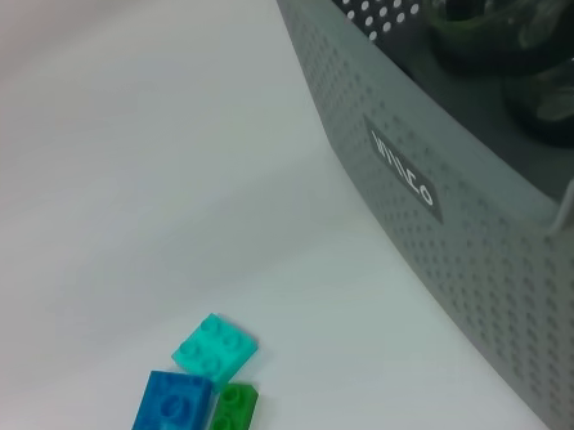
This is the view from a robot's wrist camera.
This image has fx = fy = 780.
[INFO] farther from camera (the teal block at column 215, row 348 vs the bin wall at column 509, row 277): the teal block
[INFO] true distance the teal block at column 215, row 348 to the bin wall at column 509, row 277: 0.18m
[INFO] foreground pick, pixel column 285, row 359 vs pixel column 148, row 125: pixel column 285, row 359
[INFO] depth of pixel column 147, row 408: 0.37m
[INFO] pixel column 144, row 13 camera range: 0.63m
